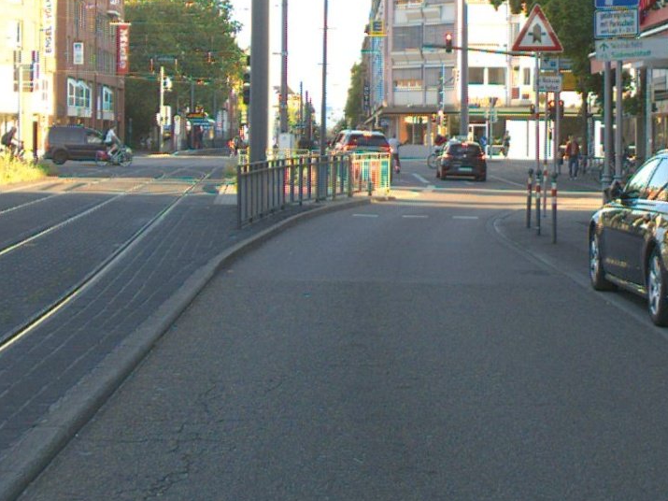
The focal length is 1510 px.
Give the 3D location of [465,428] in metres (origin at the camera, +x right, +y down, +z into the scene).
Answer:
(0.72, 0.92, 8.28)

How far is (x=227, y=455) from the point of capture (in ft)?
24.5

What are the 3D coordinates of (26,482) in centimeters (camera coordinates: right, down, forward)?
(-132, 95, 663)

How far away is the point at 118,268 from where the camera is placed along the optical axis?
16.8m

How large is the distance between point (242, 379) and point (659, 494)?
3.62 m

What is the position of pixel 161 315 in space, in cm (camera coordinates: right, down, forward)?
(-141, 50, 1246)

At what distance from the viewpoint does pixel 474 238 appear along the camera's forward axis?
2373 centimetres

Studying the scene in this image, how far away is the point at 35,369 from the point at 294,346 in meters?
2.34

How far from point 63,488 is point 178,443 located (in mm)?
1197

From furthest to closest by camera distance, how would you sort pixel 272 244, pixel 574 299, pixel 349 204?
pixel 349 204
pixel 272 244
pixel 574 299

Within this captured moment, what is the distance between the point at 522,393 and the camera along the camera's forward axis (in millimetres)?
9308

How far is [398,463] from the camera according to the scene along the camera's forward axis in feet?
24.3

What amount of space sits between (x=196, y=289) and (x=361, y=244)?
763 centimetres

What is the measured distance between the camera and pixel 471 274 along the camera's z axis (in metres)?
17.5

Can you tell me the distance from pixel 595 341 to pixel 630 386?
6.98 ft

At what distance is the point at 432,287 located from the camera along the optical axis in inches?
626

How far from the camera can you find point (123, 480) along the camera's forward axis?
6970 millimetres

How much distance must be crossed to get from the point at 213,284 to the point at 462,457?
8580mm

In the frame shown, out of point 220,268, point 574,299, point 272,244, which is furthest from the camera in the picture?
point 272,244

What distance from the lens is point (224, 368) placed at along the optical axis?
406 inches

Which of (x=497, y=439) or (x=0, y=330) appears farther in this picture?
(x=0, y=330)

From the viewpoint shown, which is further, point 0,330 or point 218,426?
point 0,330
